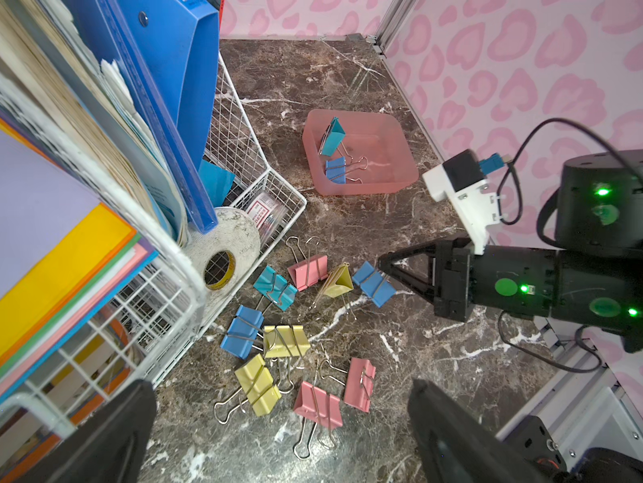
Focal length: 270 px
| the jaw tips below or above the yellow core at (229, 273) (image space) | Below. |
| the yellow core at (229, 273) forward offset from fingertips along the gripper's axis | 191 millimeters. |
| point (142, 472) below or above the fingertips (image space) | Below. |
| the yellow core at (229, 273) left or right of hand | Left. |
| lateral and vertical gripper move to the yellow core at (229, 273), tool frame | 59 millimeters left / 79 millimeters down. |
